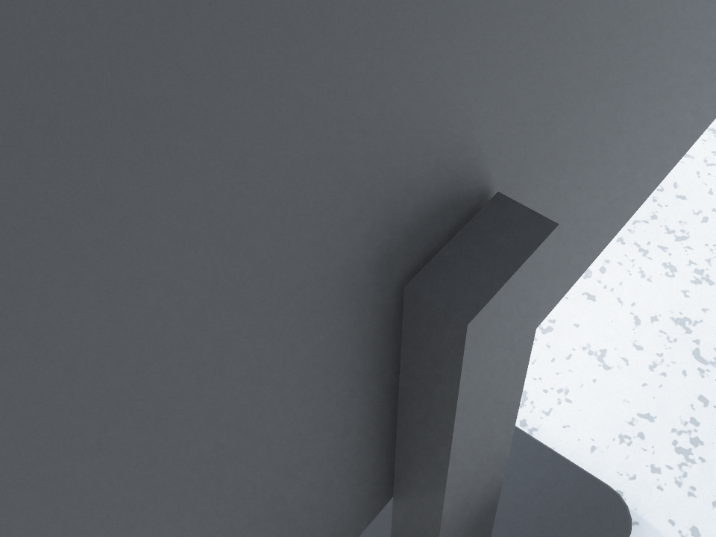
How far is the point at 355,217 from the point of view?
0.289 metres

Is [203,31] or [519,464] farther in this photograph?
[519,464]

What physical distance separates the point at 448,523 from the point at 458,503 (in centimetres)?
1.1

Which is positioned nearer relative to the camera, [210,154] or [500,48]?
[210,154]

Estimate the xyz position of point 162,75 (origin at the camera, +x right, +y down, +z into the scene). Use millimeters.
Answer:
(-36, -36, 194)

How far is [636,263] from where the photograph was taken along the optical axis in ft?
2.339

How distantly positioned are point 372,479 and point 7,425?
23.1 centimetres

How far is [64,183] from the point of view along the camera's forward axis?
187 millimetres

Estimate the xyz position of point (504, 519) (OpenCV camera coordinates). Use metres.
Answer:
(0.081, 0.139, 0.581)

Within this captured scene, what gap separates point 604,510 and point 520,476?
0.049 metres

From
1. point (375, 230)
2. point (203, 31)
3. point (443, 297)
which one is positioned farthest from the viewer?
point (443, 297)

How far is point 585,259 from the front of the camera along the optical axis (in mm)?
528

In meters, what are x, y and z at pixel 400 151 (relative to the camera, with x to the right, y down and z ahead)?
(0.012, -0.033, 0.292)

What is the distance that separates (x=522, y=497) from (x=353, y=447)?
23.6 cm

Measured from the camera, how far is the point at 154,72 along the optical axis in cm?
19.2

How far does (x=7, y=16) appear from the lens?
15.8 cm

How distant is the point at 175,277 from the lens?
0.231 m

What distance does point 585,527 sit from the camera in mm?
578

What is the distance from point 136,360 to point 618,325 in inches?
19.51

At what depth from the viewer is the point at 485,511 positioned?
499 mm

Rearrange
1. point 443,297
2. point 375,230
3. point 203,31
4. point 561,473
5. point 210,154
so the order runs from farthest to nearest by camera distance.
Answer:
point 561,473
point 443,297
point 375,230
point 210,154
point 203,31

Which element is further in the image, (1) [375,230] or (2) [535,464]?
(2) [535,464]

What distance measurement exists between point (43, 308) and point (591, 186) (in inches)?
12.55
